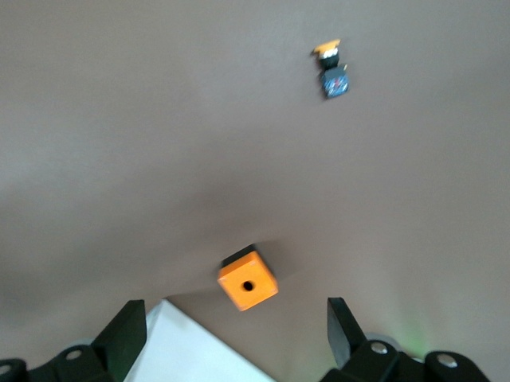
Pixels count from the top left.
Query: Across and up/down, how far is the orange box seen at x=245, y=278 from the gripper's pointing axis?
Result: 6 millimetres to the left and 126 millimetres down.
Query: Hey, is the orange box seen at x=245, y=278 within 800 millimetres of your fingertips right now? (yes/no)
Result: Yes.
